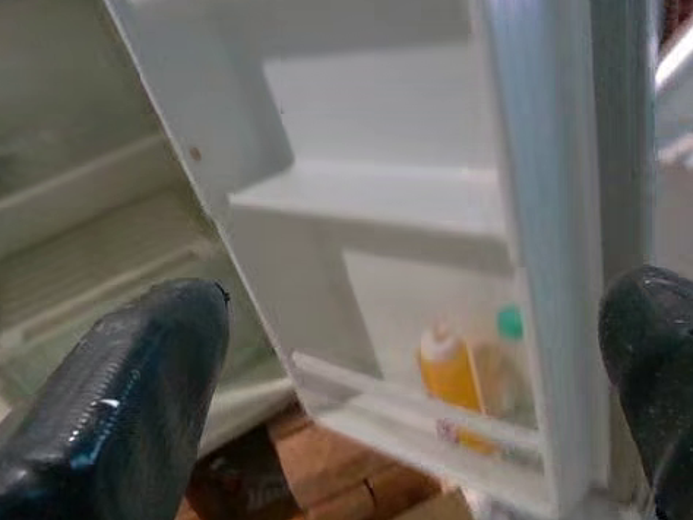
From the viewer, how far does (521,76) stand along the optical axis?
1.103ft

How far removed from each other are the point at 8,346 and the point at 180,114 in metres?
0.45

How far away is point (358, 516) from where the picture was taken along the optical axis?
90.5 cm

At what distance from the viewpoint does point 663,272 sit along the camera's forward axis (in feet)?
0.30

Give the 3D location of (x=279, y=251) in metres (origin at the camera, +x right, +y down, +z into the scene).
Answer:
(-0.071, -0.008, 0.649)

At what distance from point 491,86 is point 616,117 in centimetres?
10.5

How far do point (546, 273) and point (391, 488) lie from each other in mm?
601

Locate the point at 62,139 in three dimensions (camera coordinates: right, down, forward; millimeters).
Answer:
(-440, -187, 955)

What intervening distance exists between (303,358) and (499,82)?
0.45 m

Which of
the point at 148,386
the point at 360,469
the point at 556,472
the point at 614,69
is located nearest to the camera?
the point at 148,386

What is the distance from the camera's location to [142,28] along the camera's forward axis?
20.23 inches

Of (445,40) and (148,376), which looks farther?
(445,40)

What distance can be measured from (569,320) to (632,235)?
7.9 centimetres

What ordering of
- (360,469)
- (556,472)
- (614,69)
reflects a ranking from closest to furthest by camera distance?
(614,69)
(556,472)
(360,469)

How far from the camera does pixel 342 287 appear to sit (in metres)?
0.68

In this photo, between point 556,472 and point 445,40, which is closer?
point 445,40

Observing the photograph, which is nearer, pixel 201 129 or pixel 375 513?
pixel 201 129

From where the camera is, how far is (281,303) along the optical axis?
68.1 centimetres

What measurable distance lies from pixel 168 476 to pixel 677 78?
0.41 metres

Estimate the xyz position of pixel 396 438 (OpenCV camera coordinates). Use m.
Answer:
(0.060, 0.212, 0.697)

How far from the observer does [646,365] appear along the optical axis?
0.08 meters

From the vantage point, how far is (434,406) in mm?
608

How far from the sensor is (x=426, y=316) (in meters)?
0.60
